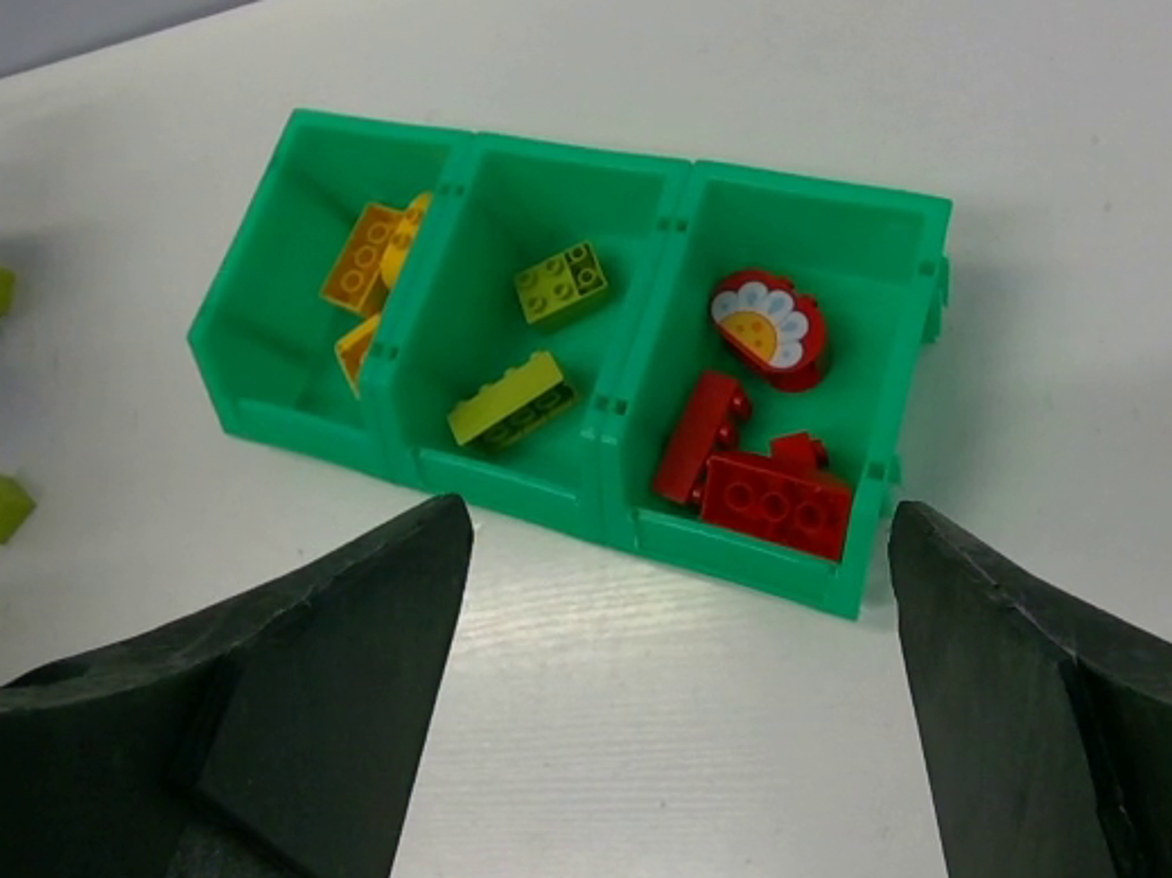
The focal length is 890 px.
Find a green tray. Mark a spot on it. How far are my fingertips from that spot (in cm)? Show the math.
Where the fingertips would meet: pixel (676, 521), depth ≈ 14.9 cm
Green tray: pixel (671, 224), depth ≈ 40.1 cm
Forward = object depth - fingertip depth = 40.1 - 14.9 = 25.2 cm
Right of the fingertips ≈ -1.1 cm
Down from the fingertips ≈ -10.2 cm
Straight-line distance = √(forward² + right² + down²) = √(25.2² + (-1.1)² + (-10.2)²) = 27.2 cm
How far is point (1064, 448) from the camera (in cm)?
40.7
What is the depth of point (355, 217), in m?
0.525
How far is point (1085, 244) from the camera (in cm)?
43.4
